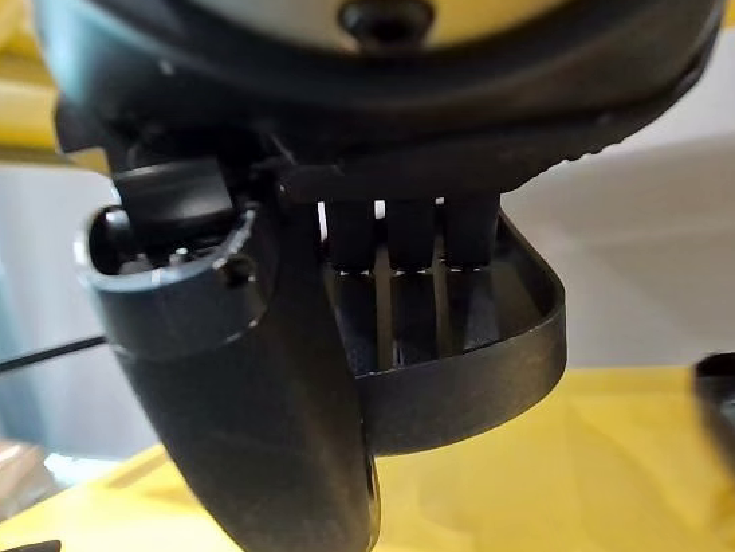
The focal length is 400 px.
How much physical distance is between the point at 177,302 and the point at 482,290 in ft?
0.245

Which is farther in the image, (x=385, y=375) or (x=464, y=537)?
(x=464, y=537)

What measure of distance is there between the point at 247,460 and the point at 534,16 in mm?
75

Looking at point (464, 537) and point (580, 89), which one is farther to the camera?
point (464, 537)

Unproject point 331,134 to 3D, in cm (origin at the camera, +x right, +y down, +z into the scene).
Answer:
(-0.5, -2.0, 5.9)

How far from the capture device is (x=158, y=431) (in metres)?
0.068

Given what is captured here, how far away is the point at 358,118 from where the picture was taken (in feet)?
0.181

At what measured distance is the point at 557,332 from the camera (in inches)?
3.72

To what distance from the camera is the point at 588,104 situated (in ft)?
0.179

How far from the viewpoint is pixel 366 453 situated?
84mm

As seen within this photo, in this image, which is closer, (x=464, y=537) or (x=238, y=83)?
(x=238, y=83)

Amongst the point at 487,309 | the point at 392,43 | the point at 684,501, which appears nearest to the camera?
the point at 392,43

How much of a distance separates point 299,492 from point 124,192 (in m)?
0.059

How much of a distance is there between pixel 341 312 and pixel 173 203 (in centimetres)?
5.2

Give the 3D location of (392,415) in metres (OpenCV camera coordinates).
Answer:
(0.005, 0.030, 0.086)

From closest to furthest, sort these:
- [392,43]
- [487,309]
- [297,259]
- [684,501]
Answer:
1. [392,43]
2. [297,259]
3. [487,309]
4. [684,501]

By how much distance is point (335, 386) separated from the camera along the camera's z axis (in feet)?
0.245

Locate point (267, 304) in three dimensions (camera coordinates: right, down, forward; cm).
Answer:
(-1.6, 0.4, 6.3)

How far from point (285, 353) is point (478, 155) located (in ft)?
0.141

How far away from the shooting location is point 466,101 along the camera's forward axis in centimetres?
5.3

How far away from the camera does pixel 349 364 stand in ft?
0.257

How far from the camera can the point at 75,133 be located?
0.066 meters
